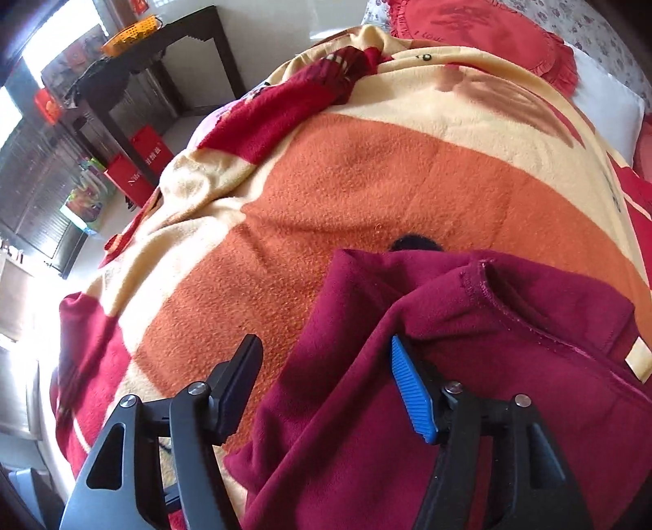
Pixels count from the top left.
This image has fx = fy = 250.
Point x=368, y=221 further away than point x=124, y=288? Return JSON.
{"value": false}

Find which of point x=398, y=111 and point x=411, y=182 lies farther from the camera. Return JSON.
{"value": "point x=398, y=111"}

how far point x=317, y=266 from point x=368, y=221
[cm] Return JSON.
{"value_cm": 3.8}

